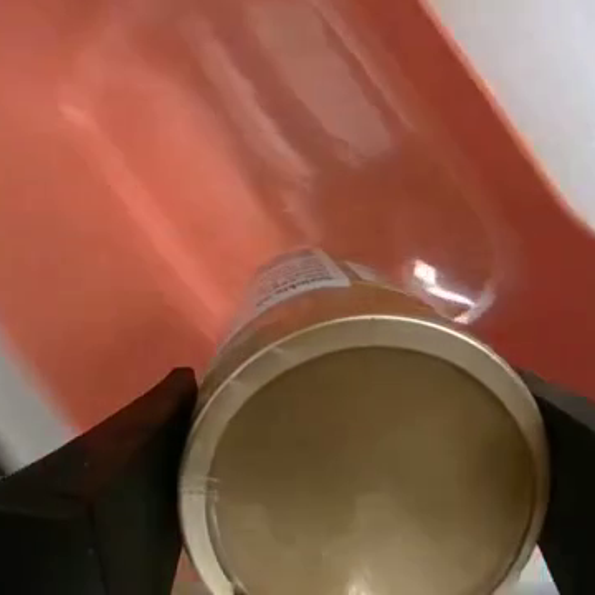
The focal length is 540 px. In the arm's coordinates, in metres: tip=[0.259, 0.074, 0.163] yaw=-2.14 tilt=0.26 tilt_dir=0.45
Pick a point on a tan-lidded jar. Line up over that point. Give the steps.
Tan-lidded jar: pixel (364, 481)
Spot straight below the gripper: (354, 390)
Gap right in the image ≈ 0.006 m
Gap up in the image ≈ -0.003 m
Image right, in the arm's axes = (cos(yaw), sin(yaw)) = (cos(-2.14), sin(-2.14)) = (-0.539, -0.842)
Image up, in the arm's axes = (-sin(yaw), cos(yaw)) = (0.842, -0.539)
Move = gap right * image right + gap up * image up = 0.006 * (-0.539, -0.842) + (-0.003) * (0.842, -0.539) = (-0.006, -0.003) m
Goal = tip + move = (0.259, 0.074) + (-0.006, -0.003) = (0.253, 0.071) m
Length of the move = sqrt((-0.006)^2 + (-0.003)^2) = 0.007 m
Lined up to begin with (within 0.02 m)? 0.007 < 0.02, so yes
